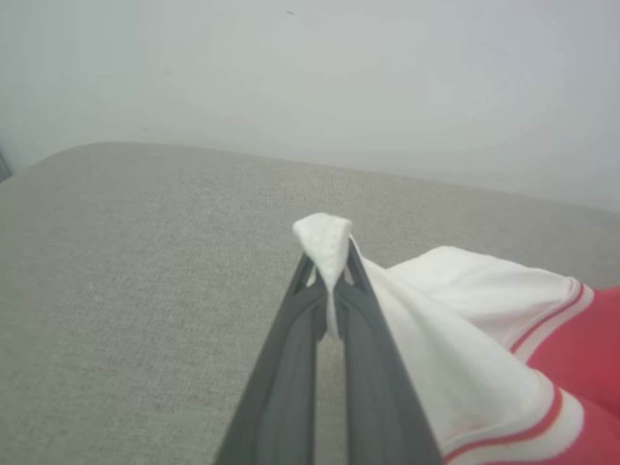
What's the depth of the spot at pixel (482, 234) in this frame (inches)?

About 12.9 inches

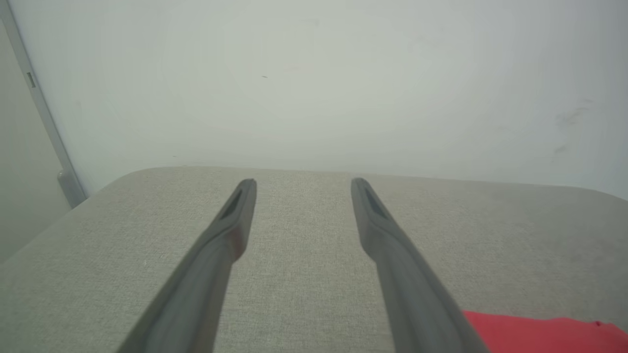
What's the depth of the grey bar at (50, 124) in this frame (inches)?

About 26.2 inches

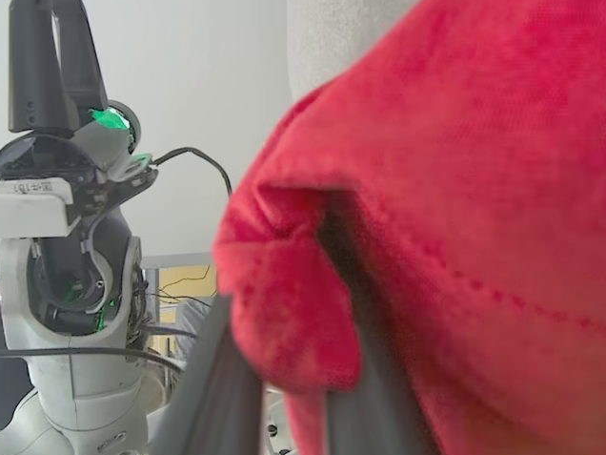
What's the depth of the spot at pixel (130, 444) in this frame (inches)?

About 13.1 inches

